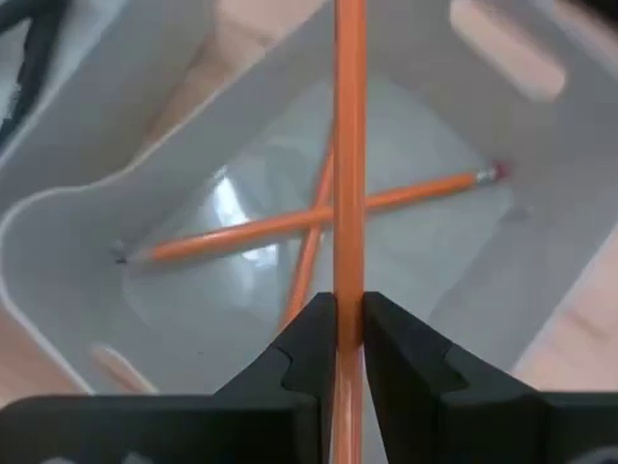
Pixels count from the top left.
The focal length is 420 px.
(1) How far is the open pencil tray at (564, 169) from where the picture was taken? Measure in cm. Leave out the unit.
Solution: 17.6
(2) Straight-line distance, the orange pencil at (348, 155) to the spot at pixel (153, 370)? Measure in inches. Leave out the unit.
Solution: 5.6
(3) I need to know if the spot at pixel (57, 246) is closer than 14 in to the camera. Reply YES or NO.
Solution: YES.
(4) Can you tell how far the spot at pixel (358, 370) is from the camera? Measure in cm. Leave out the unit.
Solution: 9.7
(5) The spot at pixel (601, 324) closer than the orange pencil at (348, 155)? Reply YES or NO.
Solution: NO.
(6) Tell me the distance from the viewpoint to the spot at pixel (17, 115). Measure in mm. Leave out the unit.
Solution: 194
